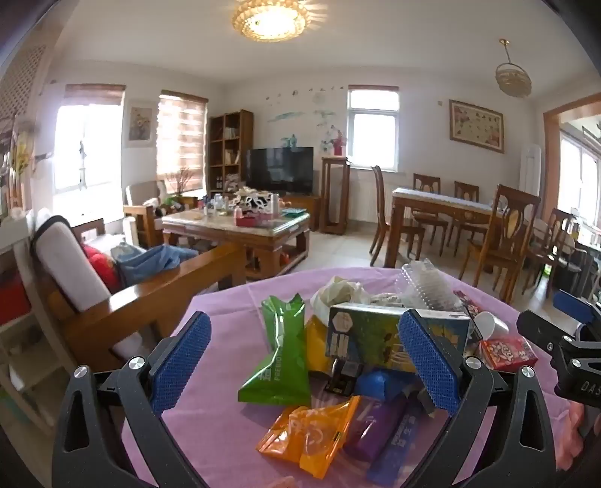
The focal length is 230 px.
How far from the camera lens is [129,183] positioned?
255.4 cm

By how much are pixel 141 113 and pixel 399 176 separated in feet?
13.121

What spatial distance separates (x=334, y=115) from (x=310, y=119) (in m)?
0.399

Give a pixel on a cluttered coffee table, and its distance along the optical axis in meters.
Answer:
[240,225], 1.812 meters

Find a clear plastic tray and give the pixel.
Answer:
(428, 285)

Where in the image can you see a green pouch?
[280,356]

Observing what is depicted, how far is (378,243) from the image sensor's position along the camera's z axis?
2.381 m

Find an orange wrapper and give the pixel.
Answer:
(311, 431)

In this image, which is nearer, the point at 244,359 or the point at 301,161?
the point at 244,359

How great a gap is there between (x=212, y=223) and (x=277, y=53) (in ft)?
9.304

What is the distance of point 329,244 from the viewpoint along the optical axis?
2827mm

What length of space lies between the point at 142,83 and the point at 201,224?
2759 mm

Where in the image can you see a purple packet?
(371, 428)

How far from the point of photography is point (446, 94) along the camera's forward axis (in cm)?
232.5

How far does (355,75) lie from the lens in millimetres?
2784

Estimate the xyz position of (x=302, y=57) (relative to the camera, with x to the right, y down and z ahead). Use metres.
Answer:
(0.025, -2.984, 2.624)

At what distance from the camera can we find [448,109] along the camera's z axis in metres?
2.401

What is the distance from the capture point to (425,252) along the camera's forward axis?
8.577 ft

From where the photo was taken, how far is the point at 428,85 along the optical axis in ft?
7.854

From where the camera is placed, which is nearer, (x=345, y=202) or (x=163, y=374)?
(x=163, y=374)

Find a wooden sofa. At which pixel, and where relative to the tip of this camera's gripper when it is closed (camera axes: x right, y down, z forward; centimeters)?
[150, 296], offset (-46.6, 10.4, 46.8)

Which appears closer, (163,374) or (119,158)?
(163,374)

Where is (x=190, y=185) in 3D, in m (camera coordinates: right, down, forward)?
(-1.941, -1.170, 3.633)
